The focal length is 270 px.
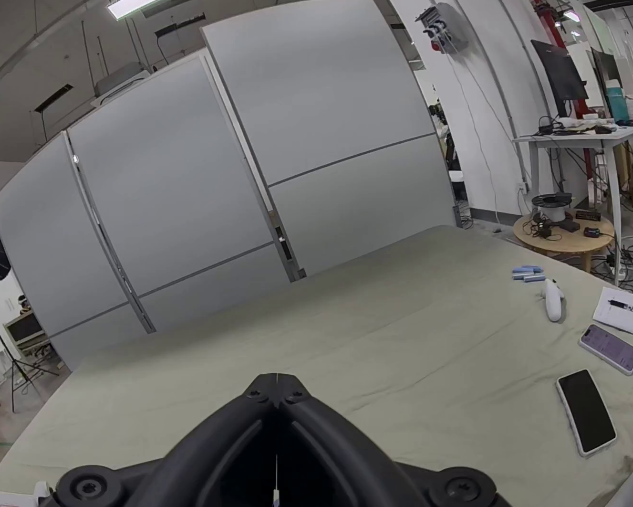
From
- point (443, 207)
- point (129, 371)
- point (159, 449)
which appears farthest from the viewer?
point (443, 207)

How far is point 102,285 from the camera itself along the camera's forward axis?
141.3 cm

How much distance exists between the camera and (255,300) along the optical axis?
1175mm

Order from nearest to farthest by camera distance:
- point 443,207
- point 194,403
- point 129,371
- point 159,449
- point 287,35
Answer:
point 159,449
point 194,403
point 129,371
point 287,35
point 443,207

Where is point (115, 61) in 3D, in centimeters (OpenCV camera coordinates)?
(-454.5, -474.8, 418.3)

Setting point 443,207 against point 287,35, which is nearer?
point 287,35

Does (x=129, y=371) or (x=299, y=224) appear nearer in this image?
(x=129, y=371)

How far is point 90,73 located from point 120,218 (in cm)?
636.8

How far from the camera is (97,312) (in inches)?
56.59

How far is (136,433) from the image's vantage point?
19.52 inches

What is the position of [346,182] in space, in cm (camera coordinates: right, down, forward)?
(18.3, -41.7, 157.6)

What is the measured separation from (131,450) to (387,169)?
1.78 meters

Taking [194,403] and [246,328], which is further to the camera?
[246,328]

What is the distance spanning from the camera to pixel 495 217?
2.12m

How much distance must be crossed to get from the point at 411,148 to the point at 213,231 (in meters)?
1.34

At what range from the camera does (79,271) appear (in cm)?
135.5

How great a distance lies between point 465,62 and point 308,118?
149.1 cm

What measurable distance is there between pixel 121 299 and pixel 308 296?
1.33 metres

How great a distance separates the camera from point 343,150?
1.53 m

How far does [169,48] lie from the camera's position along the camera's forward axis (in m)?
4.88

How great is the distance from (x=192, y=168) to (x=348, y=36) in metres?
1.30

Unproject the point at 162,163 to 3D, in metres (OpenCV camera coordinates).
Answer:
(-0.880, -0.545, 1.360)

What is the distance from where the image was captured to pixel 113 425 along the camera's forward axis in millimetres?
532
